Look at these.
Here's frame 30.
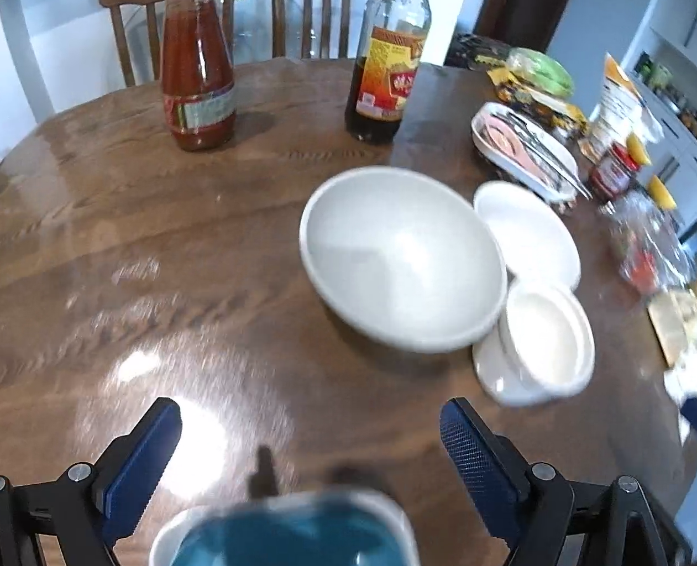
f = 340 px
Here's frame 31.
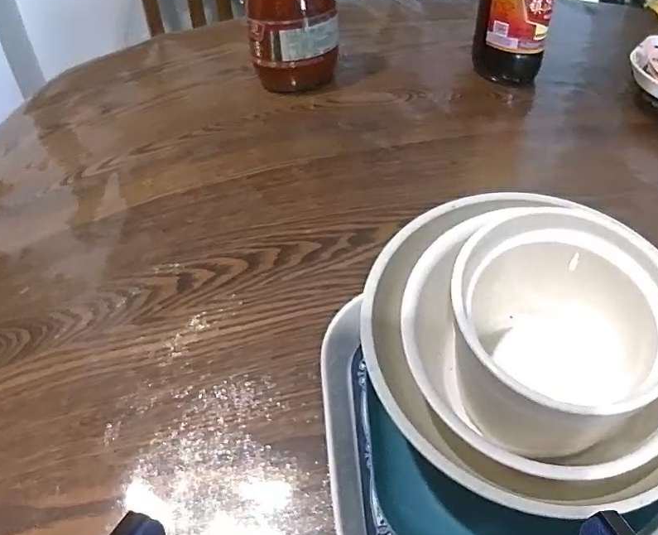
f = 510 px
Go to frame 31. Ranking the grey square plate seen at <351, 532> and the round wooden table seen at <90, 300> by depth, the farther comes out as the round wooden table.
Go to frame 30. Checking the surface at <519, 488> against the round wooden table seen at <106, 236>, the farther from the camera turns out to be the round wooden table seen at <106, 236>.
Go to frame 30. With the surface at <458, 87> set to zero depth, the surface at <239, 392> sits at -31.8 cm.
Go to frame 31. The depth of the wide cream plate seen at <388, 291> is 18.3 cm.
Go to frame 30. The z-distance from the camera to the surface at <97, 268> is 22.3 cm.
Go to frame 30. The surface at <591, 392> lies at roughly 25.0 cm from the camera.
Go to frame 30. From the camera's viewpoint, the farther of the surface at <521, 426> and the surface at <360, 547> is the surface at <521, 426>.
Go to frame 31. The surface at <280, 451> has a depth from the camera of 21.5 cm.
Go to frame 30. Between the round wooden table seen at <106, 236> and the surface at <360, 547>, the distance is 30.4 cm.
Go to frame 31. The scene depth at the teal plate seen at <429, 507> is 17.6 cm.
